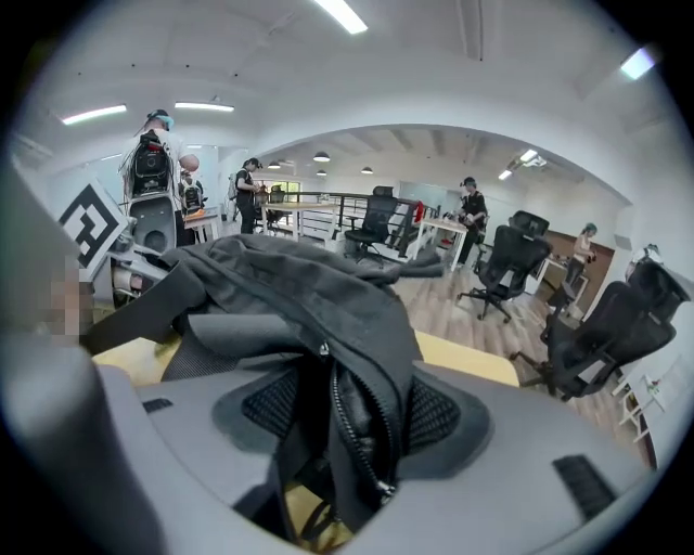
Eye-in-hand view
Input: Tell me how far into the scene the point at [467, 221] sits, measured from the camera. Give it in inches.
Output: about 99.6 in
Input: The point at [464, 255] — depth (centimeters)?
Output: about 283.4 cm
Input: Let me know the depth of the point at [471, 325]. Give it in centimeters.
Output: about 140.4 cm
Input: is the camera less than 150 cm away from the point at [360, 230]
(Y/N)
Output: N
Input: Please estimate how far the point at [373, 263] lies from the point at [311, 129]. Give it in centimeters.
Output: about 306.8 cm
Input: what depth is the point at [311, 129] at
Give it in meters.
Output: about 2.623 m
